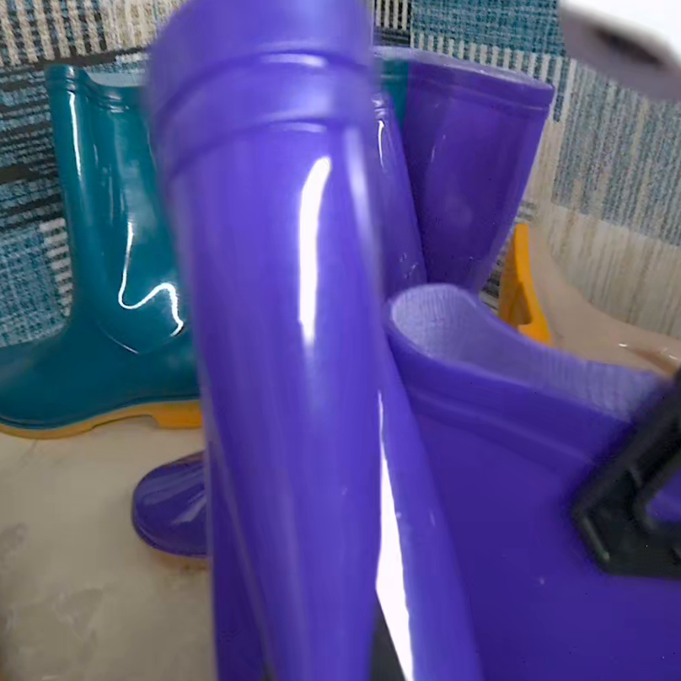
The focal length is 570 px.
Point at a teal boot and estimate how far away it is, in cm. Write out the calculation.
Location: (83, 378)
Edges: (60, 65), (85, 429)
Size in pixels = √((85 - 60)² + (429 - 65)²) = 365 px
True size ≈ 27.1 cm
Distance = focal length · true size / size in pixels = 570 · 27.1 / 365 = 42.3 cm
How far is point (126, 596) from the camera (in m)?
0.368
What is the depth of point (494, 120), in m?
0.378
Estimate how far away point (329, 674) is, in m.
0.064
